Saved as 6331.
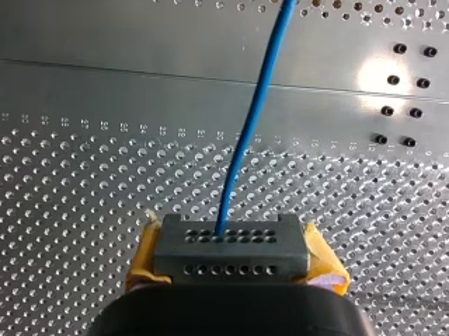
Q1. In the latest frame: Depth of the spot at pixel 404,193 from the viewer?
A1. about 460mm

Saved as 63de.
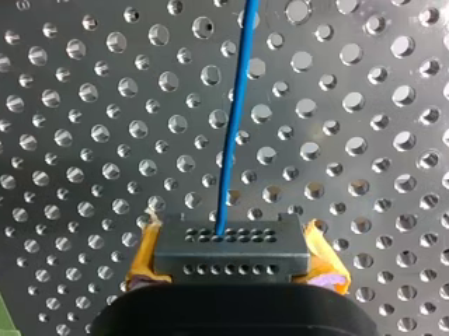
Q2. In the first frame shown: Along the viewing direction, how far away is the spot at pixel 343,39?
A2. about 415mm

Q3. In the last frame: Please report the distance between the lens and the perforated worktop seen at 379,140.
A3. about 188mm

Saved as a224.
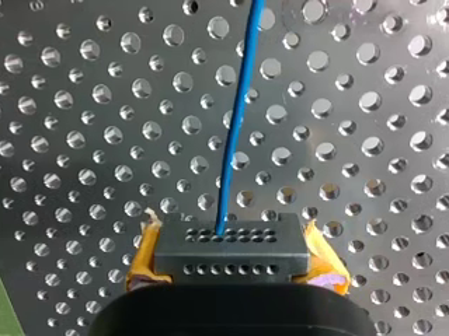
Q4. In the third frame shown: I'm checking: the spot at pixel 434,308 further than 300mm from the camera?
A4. no

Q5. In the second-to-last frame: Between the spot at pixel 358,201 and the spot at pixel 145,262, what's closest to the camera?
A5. the spot at pixel 145,262

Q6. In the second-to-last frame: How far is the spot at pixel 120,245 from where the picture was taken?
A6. about 231mm

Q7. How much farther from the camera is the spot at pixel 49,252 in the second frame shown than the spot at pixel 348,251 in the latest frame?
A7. 32mm

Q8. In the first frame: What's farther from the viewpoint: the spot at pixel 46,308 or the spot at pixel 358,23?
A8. the spot at pixel 46,308

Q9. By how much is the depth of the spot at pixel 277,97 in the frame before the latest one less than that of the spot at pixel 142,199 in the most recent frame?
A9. 29mm

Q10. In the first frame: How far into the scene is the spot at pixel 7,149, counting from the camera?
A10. about 443mm

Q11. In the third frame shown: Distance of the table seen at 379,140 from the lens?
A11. about 188mm

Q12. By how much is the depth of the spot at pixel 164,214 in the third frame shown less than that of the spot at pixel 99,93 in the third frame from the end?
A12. 210mm

